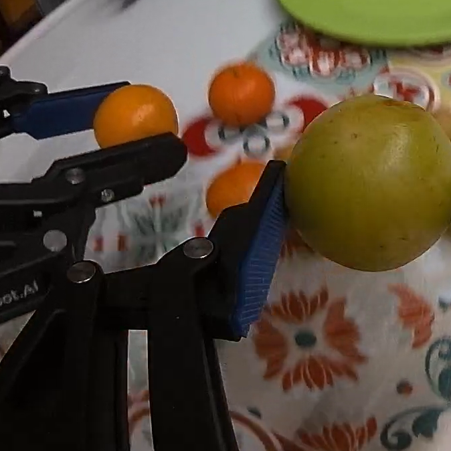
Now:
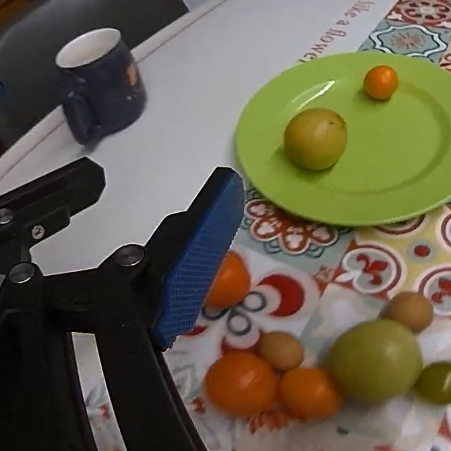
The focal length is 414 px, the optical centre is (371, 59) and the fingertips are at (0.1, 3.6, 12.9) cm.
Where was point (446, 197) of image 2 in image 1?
out of view
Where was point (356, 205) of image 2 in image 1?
[390, 27]
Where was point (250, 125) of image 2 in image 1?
out of view
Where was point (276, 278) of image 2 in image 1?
[302, 100]
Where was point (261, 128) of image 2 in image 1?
out of view
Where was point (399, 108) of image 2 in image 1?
out of view
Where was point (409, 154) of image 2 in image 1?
out of view
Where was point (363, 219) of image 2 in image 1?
[397, 38]
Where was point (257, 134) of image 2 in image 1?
out of view
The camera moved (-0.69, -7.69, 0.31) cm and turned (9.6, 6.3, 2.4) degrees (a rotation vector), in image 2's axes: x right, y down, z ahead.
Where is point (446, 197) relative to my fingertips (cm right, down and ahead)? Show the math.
In image 1: out of view, so can't triangulate
Estimated depth ≈ 27.9 cm
Right of the camera ≈ 5.3 cm
Down from the camera ≈ 9.8 cm
Offset = (right, down, depth) - fingertips = (5.3, 9.8, 27.9) - (0.1, 3.6, 12.9) = (5.2, 6.2, 15.0) cm
Would the fingertips close on that exact spot? no
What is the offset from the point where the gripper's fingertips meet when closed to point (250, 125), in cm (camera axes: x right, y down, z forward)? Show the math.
In image 1: out of view, so can't triangulate
Estimated depth ≈ 35.3 cm
Right of the camera ≈ -10.8 cm
Down from the camera ≈ 5.9 cm
Offset = (right, down, depth) - fingertips = (-10.8, 5.9, 35.3) - (0.1, 3.6, 12.9) = (-10.9, 2.3, 22.4) cm
Would the fingertips close on that exact spot? no
